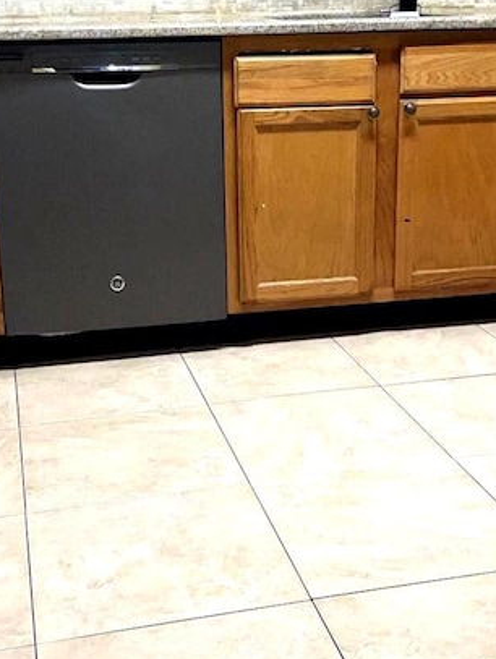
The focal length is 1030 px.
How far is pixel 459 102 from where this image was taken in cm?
279

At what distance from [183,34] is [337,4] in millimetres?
807

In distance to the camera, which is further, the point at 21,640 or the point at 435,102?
the point at 435,102

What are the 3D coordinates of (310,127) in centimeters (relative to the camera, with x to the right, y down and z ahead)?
(17, -54, 272)

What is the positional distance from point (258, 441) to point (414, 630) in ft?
2.41

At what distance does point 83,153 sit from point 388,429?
103 centimetres

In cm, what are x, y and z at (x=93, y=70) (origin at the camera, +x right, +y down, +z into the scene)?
(-39, -65, 253)

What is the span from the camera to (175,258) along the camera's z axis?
2738 mm

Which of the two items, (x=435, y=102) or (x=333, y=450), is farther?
(x=435, y=102)

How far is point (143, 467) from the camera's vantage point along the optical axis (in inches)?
85.1

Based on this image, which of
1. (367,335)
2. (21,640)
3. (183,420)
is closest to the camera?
(21,640)

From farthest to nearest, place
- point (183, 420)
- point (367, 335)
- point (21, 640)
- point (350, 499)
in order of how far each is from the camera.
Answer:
1. point (367, 335)
2. point (183, 420)
3. point (350, 499)
4. point (21, 640)

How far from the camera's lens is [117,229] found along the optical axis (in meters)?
2.67

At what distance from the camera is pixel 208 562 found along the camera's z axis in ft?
5.93

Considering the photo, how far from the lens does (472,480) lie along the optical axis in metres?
2.07

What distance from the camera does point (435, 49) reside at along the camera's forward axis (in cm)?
273

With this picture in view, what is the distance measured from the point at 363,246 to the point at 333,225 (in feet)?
0.36

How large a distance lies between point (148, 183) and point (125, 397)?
0.56 m

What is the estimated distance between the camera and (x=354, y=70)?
2.69 m

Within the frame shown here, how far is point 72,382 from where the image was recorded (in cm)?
263

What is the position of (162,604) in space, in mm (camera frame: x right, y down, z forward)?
(-138, 444, 1693)

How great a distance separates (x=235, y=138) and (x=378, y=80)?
42cm

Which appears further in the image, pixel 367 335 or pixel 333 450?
pixel 367 335
